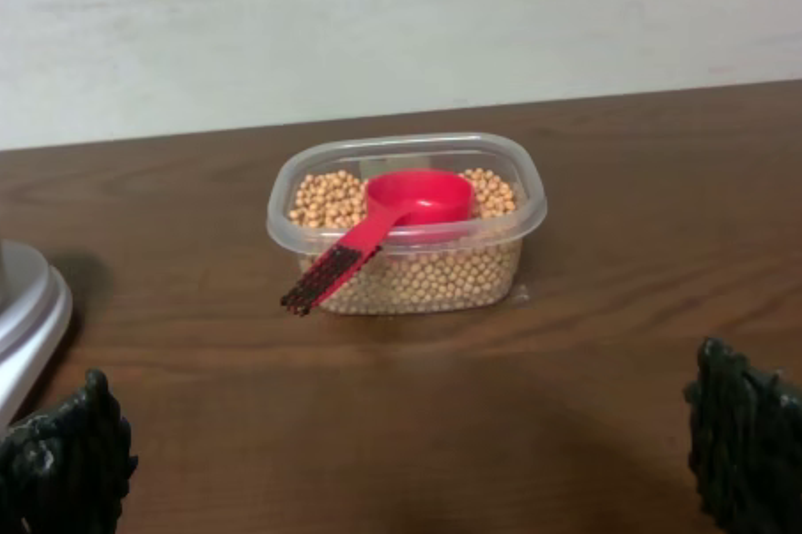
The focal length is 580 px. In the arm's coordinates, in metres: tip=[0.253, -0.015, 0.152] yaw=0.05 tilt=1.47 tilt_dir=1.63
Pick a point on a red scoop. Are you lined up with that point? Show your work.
Red scoop: at (425, 197)
Where the gripper would land if lowered straight down: below the image
Error right in the image ~ 0.013 m
Error up in the image ~ 0.239 m
Image right, in the arm's axes = (cos(yaw), sin(yaw)) = (cos(0.05), sin(0.05)) = (0.999, 0.050)
Image up, in the arm's axes = (-sin(yaw), cos(yaw)) = (-0.050, 0.999)
Move = error right * image right + error up * image up = 0.013 * (0.999, 0.050) + 0.239 * (-0.050, 0.999) = (0.001, 0.239) m
Goal = tip + move = (0.253, -0.015) + (0.001, 0.239) = (0.254, 0.224) m
Distance to move = sqrt(0.001**2 + 0.239**2) = 0.239 m
Lined up (within 0.02 m)? 0.239 >= 0.02, so no
